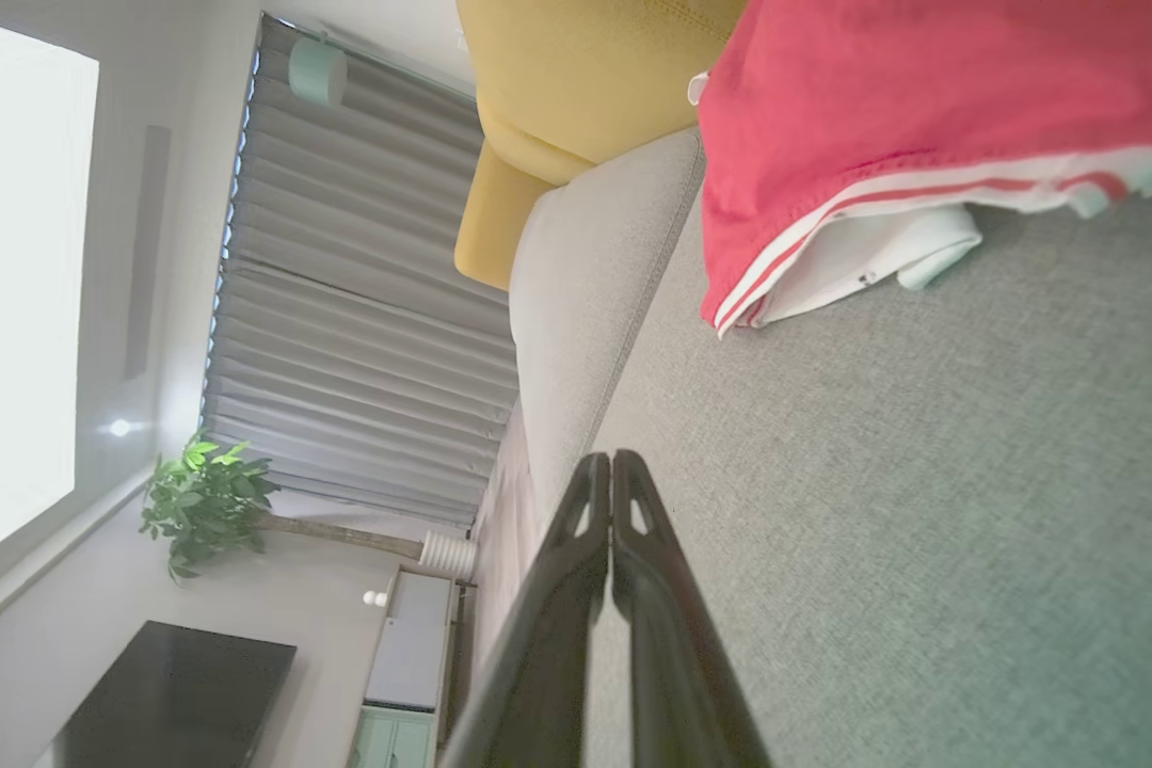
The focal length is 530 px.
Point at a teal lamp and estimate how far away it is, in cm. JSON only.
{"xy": [318, 70], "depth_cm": 261.9}
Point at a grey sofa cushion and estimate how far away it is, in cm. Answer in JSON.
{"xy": [564, 350], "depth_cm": 73.0}
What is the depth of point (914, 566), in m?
0.141
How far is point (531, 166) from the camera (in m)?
2.096
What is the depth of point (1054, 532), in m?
0.114
